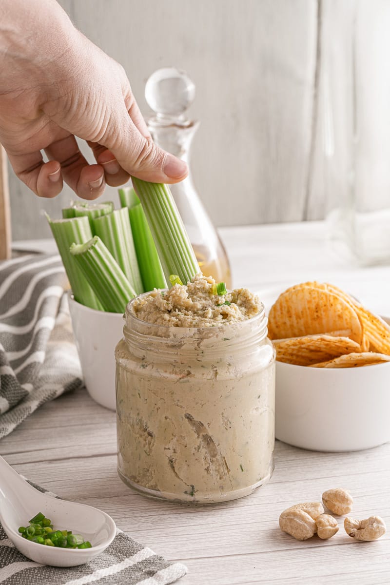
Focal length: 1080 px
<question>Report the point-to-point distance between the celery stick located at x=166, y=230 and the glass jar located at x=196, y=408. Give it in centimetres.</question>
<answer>12.7</answer>
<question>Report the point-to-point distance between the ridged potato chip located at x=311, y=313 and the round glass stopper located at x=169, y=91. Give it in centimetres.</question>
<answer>21.2</answer>
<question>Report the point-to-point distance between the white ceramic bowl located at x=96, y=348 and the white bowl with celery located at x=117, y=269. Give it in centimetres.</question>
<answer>5.8</answer>
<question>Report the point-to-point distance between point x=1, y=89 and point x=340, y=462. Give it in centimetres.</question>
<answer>29.9</answer>
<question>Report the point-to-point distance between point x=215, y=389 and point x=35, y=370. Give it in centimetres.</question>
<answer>19.6</answer>
